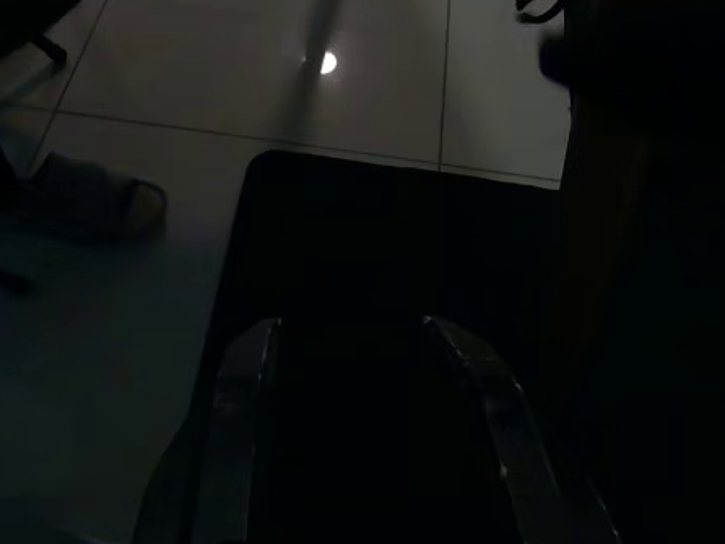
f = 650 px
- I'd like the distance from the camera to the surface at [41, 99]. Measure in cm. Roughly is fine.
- about 95 cm
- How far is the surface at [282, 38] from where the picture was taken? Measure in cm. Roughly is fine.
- about 107 cm
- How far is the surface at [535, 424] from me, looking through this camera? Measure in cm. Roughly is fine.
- about 9 cm
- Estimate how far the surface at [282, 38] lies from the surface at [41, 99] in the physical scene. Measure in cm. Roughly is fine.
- about 40 cm
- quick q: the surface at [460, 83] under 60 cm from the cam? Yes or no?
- no
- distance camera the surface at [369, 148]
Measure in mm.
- about 968 mm
